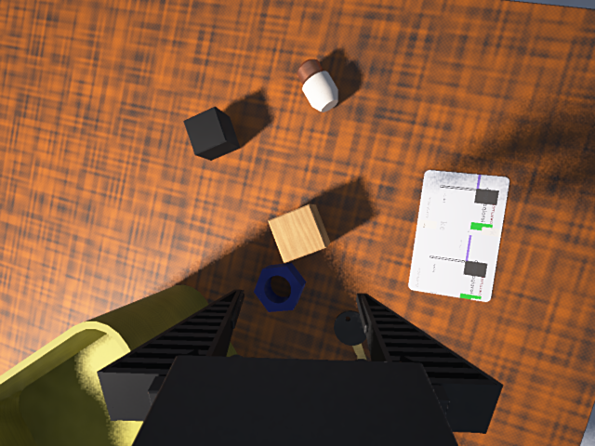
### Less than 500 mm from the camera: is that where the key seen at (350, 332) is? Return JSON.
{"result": true}

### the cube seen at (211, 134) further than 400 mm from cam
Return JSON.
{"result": false}

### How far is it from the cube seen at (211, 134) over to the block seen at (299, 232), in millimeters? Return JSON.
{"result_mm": 95}

